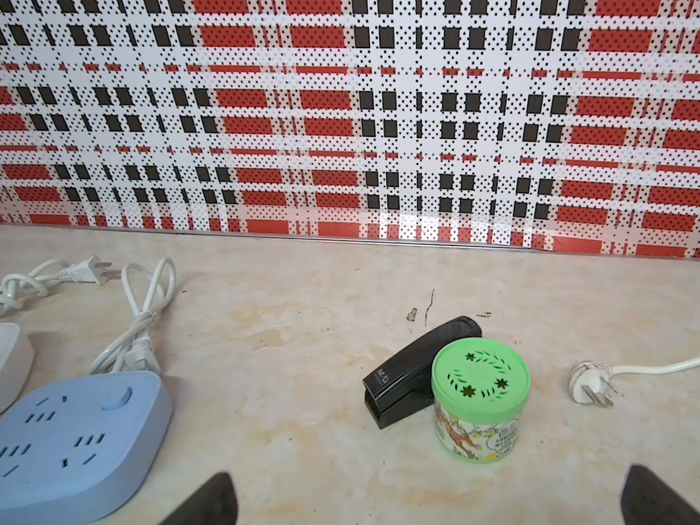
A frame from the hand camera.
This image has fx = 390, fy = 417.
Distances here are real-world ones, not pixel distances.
how far is it pixel (260, 450) to pixel (583, 76)
Roughly is fine. Spell it out.
Fifty centimetres.
Distance between pixel (665, 399) and pixel (570, 26) please
Roughly is fine. Spell it out.
Thirty-nine centimetres.
Range to pixel (570, 26)? Roughly is fine. Spell it out.
Forty-two centimetres.
How far away does pixel (154, 3) sit from the point where this was shot? Roughly is fine. Spell it out.
Fifty-four centimetres.
How far back from the lens is pixel (346, 330)? Roughly is fine. Spell it out.
Thirty-nine centimetres.
